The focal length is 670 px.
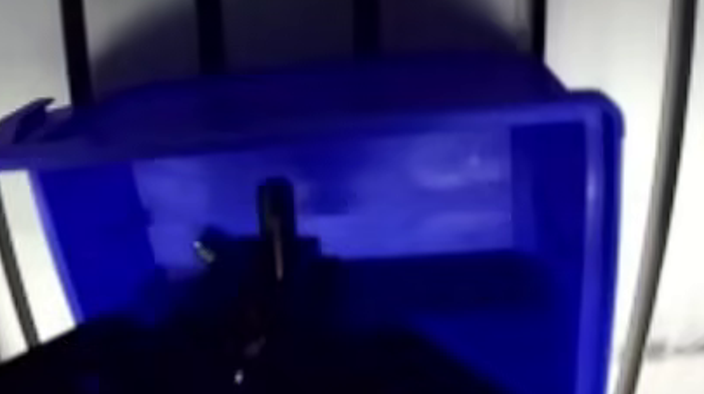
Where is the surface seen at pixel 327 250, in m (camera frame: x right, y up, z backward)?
(-0.008, -0.018, -0.226)

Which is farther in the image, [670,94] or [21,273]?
[21,273]

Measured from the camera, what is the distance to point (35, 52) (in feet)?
0.696

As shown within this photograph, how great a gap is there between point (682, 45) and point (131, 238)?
0.198 meters

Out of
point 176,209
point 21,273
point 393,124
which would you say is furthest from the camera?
point 21,273

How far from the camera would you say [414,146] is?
20.9 centimetres

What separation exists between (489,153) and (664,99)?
0.064 metres

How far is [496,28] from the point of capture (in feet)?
0.643

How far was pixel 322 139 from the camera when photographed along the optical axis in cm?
13.4

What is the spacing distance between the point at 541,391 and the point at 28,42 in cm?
20.4

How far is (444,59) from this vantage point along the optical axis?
184 mm

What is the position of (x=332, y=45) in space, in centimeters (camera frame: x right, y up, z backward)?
(-0.6, 4.7, -20.3)

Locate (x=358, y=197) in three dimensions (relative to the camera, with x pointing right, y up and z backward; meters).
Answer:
(0.002, 0.000, -0.217)

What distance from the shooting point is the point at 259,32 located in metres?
0.203

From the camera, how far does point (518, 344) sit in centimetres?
20.0

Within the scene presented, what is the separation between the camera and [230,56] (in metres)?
0.207

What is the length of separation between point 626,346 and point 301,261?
0.145 meters

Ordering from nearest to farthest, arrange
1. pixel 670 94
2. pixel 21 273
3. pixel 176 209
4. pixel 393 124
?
1. pixel 393 124
2. pixel 670 94
3. pixel 176 209
4. pixel 21 273

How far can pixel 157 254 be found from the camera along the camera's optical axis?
0.234 metres

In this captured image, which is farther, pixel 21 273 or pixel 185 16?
pixel 21 273

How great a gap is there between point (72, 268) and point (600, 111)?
0.165 meters

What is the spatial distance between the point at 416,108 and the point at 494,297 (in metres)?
0.103

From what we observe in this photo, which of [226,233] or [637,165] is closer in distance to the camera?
[637,165]
